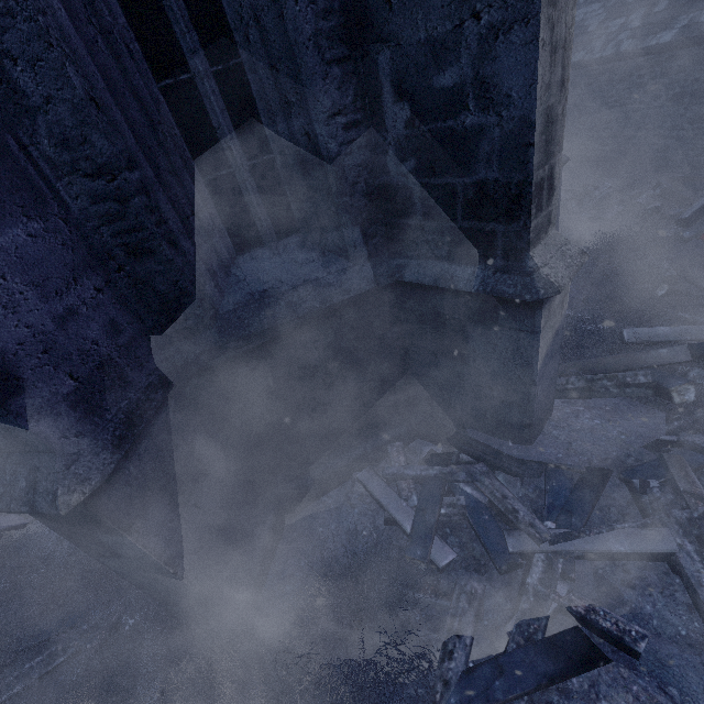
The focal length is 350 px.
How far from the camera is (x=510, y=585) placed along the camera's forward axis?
10.2 feet

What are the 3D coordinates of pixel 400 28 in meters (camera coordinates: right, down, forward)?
(0.31, -2.06, 2.23)

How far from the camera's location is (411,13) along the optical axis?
2148 mm

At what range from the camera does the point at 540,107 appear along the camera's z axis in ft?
6.68

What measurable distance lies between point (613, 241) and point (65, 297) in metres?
8.51

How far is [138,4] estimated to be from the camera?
2275 mm

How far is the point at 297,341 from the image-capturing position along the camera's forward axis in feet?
10.5

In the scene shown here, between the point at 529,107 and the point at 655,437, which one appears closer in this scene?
the point at 529,107

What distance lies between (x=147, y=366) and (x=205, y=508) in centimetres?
133

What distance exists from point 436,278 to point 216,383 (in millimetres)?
2076

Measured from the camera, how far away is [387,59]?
2400mm

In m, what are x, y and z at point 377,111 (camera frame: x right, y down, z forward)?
(0.20, -1.82, 2.66)

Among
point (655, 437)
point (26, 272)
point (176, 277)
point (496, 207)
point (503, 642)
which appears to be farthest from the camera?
point (655, 437)

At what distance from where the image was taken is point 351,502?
13.3 feet

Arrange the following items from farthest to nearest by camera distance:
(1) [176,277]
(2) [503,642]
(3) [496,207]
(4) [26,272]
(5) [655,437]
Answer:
(5) [655,437]
(2) [503,642]
(1) [176,277]
(3) [496,207]
(4) [26,272]

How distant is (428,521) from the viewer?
11.5 ft

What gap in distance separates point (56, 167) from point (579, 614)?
4.74m

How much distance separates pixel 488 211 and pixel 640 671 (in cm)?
346

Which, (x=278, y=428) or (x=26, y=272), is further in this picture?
(x=278, y=428)

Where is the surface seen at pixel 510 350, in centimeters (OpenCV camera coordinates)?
(133, -1, 295)

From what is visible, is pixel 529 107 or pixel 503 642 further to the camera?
pixel 503 642

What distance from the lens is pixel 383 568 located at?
3451 mm

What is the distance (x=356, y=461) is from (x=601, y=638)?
8.55ft
